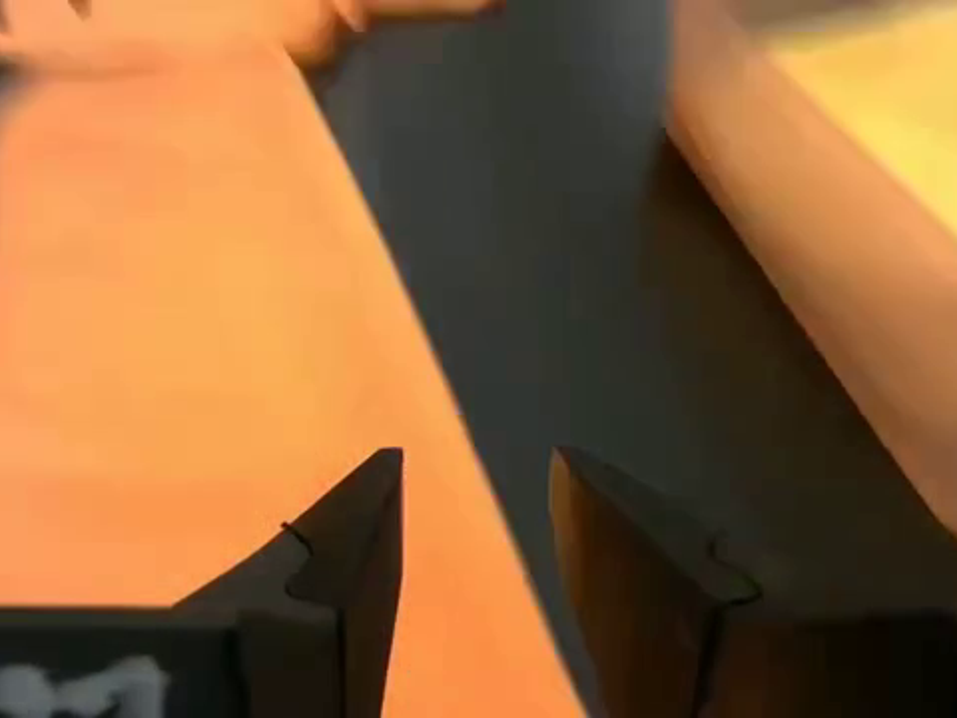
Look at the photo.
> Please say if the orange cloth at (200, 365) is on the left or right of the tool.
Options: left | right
left
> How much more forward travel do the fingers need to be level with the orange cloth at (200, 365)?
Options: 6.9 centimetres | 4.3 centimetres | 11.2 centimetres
11.2 centimetres
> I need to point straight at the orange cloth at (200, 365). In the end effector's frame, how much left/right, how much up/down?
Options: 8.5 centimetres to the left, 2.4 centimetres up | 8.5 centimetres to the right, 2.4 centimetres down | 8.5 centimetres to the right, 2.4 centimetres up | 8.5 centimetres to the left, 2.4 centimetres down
8.5 centimetres to the left, 2.4 centimetres down
